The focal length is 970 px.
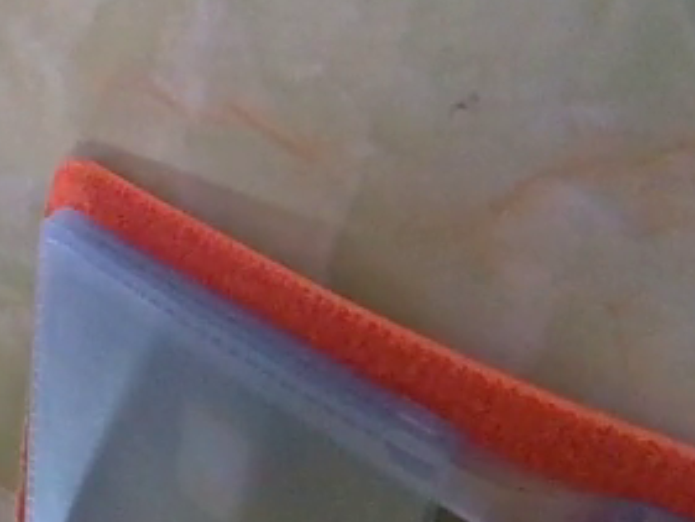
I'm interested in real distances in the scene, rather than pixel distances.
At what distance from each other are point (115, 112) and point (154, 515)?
0.04 m

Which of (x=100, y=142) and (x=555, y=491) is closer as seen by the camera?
(x=555, y=491)

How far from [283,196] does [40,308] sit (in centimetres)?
3.8

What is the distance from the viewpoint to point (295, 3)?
0.09 metres

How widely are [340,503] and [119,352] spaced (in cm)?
3.1

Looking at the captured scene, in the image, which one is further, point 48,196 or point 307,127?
point 48,196

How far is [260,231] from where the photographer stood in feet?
0.31

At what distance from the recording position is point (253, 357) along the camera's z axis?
8.9 cm

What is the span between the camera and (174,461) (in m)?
0.10

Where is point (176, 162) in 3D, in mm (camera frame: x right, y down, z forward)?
(-18, -10, 99)

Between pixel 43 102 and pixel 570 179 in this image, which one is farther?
pixel 43 102

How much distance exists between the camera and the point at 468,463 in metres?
0.08

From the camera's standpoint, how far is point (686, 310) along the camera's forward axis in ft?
0.24

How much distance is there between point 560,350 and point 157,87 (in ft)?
0.16

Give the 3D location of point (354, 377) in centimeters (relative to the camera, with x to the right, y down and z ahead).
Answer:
(0.0, 1.0, 8.5)

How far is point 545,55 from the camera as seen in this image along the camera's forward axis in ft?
0.24

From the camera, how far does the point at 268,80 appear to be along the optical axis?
0.293 feet

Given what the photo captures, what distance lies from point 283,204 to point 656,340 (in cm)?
3.5

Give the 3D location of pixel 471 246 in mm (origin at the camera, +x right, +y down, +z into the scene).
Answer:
(10, -1, 81)

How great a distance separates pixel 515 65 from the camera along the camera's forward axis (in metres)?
0.07

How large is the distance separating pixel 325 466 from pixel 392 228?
22mm
